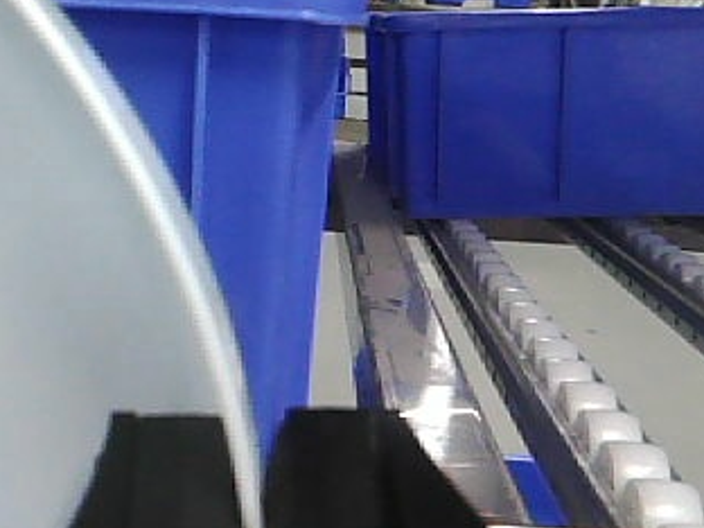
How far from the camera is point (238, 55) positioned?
0.30 metres

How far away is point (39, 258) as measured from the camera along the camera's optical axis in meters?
0.13

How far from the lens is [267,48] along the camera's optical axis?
0.981ft

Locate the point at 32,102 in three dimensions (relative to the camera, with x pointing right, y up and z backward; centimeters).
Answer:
(-3.8, 1.9, -12.8)

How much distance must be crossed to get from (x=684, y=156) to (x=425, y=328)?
47.5cm

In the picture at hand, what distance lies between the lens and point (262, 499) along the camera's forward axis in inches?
3.97

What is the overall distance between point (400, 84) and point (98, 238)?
2.689 ft

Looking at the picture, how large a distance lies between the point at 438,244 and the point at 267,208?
23.46 inches

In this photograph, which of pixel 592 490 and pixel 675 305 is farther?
pixel 675 305

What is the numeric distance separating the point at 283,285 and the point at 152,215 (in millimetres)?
216

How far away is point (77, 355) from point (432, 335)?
414 mm

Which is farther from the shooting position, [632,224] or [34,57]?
[632,224]

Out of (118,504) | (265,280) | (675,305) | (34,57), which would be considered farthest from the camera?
(675,305)

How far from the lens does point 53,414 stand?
0.452 ft

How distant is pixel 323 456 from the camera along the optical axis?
10.7cm

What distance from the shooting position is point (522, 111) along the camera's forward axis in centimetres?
93.7

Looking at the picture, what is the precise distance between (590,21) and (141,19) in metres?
0.67

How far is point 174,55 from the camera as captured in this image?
11.85 inches

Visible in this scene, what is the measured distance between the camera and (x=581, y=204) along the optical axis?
3.155ft

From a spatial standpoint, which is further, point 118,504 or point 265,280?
point 265,280

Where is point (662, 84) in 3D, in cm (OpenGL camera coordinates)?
(25.0, 14.7, -92.8)

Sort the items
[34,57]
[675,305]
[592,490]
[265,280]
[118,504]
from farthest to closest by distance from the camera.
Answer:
[675,305] > [592,490] > [265,280] > [34,57] > [118,504]

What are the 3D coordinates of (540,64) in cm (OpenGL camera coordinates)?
(15.3, 16.4, -92.5)
